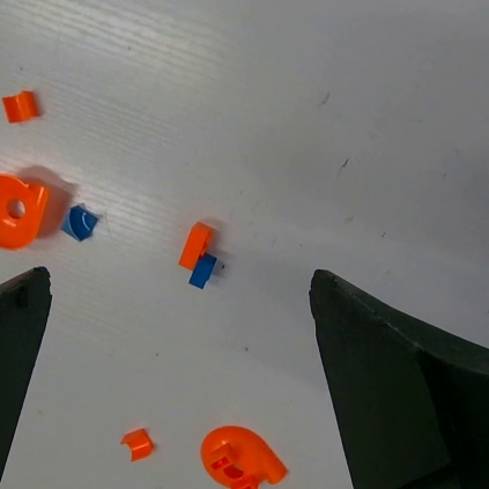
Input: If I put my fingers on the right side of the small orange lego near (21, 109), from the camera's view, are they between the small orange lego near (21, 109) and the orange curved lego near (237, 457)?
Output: yes
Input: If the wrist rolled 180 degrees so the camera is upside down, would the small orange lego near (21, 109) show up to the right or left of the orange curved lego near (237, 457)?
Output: right
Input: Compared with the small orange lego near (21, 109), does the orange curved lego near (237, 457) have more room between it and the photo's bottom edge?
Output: no
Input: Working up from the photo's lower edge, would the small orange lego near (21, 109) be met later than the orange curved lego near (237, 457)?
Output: yes
